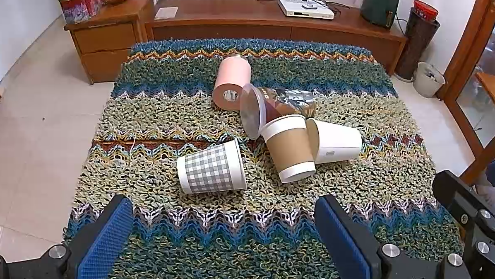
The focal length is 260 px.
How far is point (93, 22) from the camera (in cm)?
119.7
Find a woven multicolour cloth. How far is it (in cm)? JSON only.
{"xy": [220, 250], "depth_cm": 30.6}
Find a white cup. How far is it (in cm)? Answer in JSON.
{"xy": [335, 141], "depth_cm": 34.3}
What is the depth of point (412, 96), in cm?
146.3
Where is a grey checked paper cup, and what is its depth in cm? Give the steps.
Position in the image: (210, 167)
Opposite edges: (178, 177), (242, 164)
Apparent size = sqrt((242 - 178)^2 + (177 - 164)^2) = 65 px
Physical size ≈ 8.4 cm
Depth = focal length * physical size / apparent size = 260 * 8.4 / 65 = 33.6 cm
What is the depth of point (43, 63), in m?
1.78
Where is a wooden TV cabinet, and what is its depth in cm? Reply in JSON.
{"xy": [261, 18], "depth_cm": 134.3}
